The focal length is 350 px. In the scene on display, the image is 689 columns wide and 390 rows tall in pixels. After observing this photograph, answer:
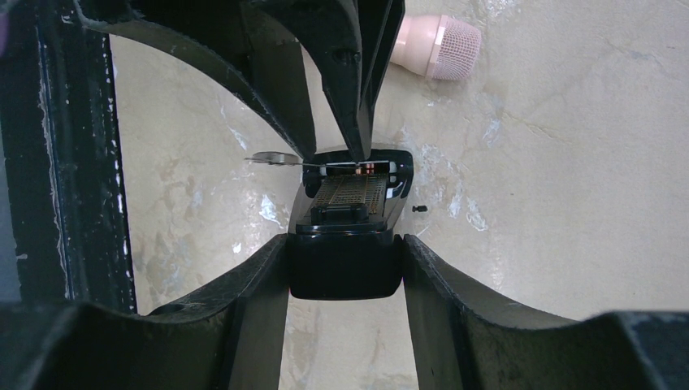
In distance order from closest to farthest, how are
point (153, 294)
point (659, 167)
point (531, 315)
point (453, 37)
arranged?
point (531, 315) → point (453, 37) → point (659, 167) → point (153, 294)

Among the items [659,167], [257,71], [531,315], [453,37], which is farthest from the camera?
[659,167]

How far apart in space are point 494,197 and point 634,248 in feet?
0.42

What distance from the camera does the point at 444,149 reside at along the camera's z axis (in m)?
0.31

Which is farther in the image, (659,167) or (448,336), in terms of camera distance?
(659,167)

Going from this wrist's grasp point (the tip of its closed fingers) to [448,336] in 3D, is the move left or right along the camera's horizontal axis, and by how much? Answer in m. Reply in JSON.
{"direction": "right", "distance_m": 0.023}

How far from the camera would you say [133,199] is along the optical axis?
33.7cm

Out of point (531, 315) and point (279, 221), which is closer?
point (531, 315)

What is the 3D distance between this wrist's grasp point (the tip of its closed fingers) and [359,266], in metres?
0.02

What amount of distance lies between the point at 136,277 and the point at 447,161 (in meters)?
0.32

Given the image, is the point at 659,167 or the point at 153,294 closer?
the point at 659,167

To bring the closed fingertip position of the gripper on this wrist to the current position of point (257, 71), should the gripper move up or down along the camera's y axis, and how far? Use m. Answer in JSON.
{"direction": "up", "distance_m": 0.078}

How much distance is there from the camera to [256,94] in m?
0.15

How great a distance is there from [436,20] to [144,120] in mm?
274

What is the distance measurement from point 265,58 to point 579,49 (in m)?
0.28

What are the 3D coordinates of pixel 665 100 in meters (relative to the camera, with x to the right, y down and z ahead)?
(0.264, -0.084, 0.293)

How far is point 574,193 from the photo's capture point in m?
0.30

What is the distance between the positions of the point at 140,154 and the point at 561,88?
1.264 ft

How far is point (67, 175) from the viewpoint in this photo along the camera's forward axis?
334 mm

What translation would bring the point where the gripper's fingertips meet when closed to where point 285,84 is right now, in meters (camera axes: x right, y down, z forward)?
(-0.029, -0.081, 0.019)

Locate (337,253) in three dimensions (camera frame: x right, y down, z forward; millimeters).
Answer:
(-5, 19, 124)

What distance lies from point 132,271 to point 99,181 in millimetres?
92

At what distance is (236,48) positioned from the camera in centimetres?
12.9

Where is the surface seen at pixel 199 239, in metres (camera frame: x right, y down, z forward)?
(-0.144, 0.037, 0.334)

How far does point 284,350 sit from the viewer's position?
336 millimetres

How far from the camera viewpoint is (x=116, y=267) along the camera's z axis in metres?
0.34

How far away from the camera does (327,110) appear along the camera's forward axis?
0.32 metres
